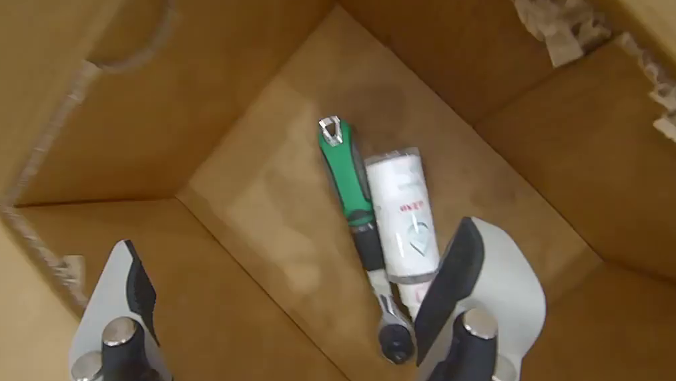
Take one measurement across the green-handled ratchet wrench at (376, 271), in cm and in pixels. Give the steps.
True span ≈ 20.4 cm
Opposite edges: (330, 116), (403, 362)
Span in the image = √((403 - 330)² + (362 - 116)²) = 257 px
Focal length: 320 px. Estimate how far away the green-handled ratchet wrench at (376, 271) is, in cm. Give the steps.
Distance = focal length × true span / span in the image = 320 × 20.4 / 257 = 25.4 cm
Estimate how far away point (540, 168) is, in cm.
22.1
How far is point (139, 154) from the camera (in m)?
0.223
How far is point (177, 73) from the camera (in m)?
0.194
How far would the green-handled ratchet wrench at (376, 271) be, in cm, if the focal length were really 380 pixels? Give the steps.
Distance = focal length × true span / span in the image = 380 × 20.4 / 257 = 30.2 cm
